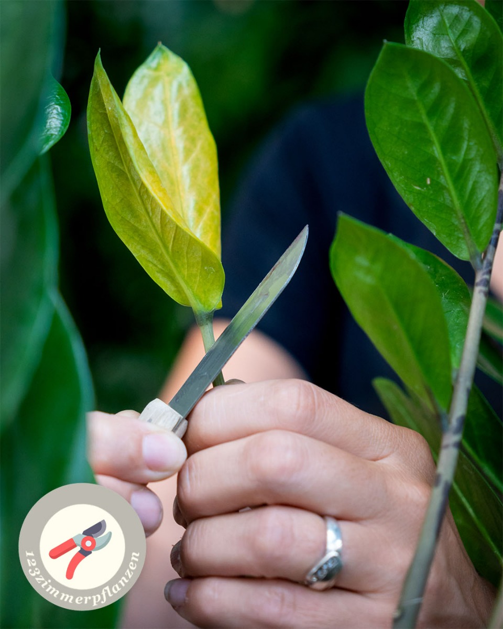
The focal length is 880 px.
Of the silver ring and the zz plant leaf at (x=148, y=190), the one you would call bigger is the zz plant leaf.
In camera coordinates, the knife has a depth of 24.7 centimeters.
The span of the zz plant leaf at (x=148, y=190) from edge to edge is 3.1 centimeters.
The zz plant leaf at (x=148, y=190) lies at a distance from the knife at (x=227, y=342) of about 4.7 centimeters.
